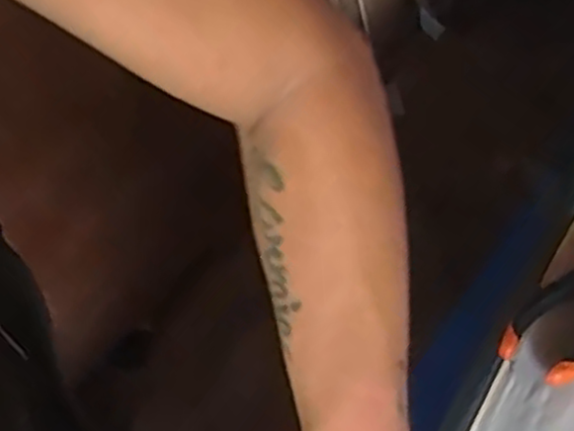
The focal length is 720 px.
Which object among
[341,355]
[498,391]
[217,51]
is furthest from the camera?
[498,391]

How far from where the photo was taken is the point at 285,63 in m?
0.300

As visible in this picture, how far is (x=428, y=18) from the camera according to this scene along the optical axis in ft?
7.811

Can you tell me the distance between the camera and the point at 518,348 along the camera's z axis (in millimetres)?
480

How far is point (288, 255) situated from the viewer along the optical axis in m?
0.320

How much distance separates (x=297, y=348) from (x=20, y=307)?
4.95 inches

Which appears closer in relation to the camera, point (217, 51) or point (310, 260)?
point (217, 51)

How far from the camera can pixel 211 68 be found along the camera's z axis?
27.8 cm

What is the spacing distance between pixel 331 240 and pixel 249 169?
0.060 meters

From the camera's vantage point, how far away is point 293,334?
319mm

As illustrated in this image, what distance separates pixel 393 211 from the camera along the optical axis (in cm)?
31.7

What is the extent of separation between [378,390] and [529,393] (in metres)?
0.216

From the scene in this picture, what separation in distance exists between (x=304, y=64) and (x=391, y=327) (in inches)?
4.61

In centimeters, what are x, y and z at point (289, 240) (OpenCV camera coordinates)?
(0.1, 1.1, 32.0)

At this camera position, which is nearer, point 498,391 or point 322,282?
point 322,282

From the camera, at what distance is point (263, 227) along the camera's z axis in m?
0.332

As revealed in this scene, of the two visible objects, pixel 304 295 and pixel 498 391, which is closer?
pixel 304 295

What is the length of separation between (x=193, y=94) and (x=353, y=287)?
0.105 metres

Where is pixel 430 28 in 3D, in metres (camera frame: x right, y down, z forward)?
(0.471, -0.616, 2.369)

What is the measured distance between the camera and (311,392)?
1.008ft

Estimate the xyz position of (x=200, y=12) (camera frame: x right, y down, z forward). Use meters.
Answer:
(-0.032, -0.075, 0.268)

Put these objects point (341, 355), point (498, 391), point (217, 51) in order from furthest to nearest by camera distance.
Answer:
point (498, 391)
point (341, 355)
point (217, 51)

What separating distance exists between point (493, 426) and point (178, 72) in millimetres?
308
